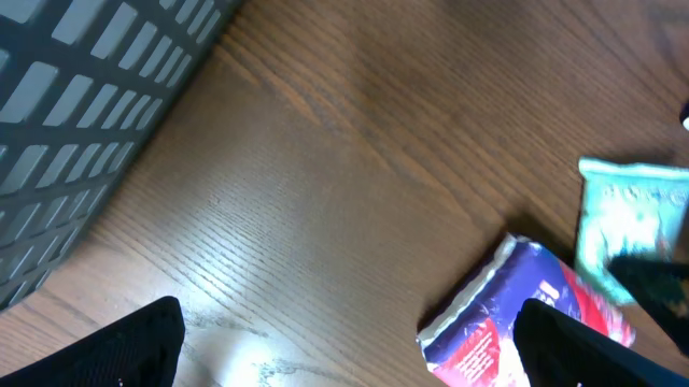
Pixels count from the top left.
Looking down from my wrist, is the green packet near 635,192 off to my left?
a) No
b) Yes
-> a
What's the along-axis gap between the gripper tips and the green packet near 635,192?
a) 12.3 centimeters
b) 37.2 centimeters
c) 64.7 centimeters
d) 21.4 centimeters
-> d
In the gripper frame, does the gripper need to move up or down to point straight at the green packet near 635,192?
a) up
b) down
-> b
